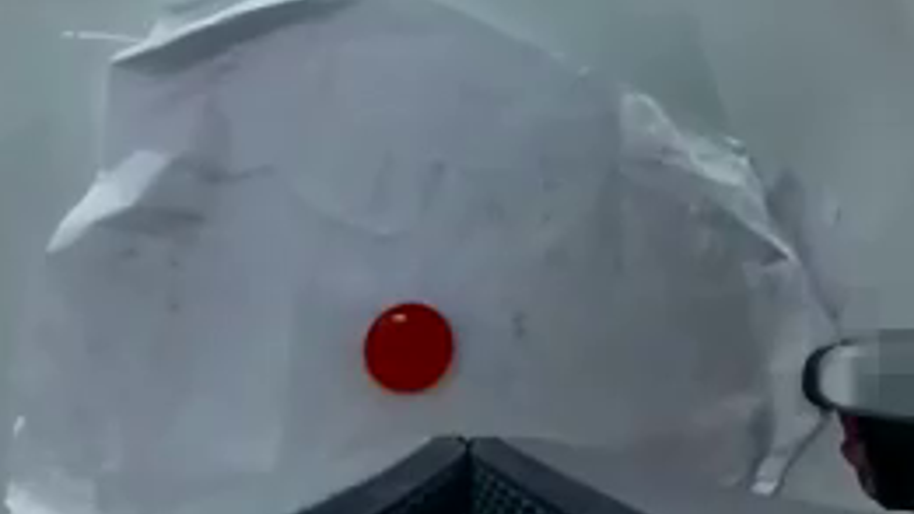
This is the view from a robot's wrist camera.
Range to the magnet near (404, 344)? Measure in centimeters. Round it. 18 centimeters
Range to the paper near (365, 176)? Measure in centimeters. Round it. 17 centimeters
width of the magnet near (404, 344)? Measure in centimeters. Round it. 3 centimeters
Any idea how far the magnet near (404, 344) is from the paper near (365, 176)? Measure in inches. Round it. 2 inches
